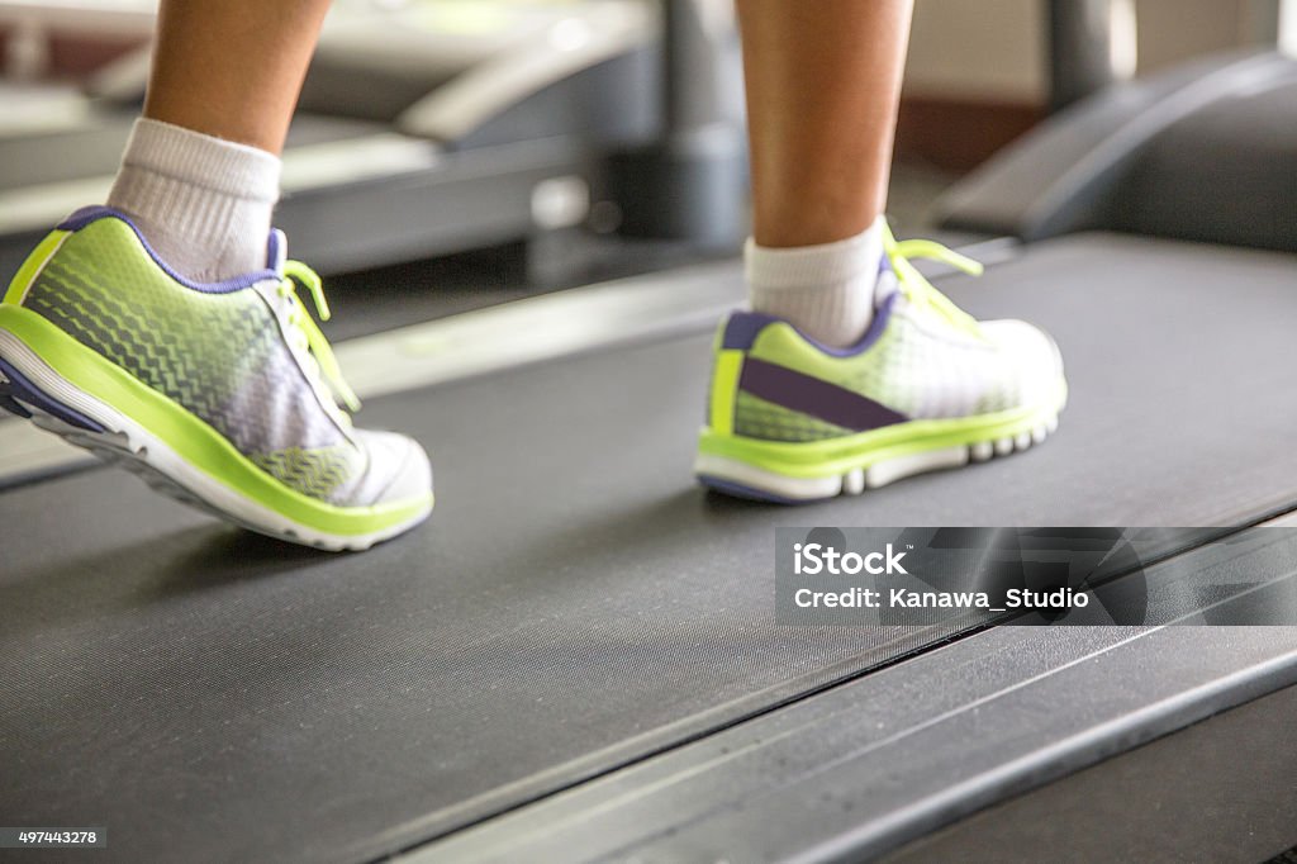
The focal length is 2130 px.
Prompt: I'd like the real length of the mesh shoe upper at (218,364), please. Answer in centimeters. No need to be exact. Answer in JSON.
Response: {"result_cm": 26}

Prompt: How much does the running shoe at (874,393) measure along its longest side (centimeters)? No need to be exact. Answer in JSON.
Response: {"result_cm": 24}

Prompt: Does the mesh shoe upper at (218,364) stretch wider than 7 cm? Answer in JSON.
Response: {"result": true}

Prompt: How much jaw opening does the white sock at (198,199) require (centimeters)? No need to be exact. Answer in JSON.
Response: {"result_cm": 8}

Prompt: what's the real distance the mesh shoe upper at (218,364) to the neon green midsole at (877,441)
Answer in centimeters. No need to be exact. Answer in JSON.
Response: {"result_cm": 44}

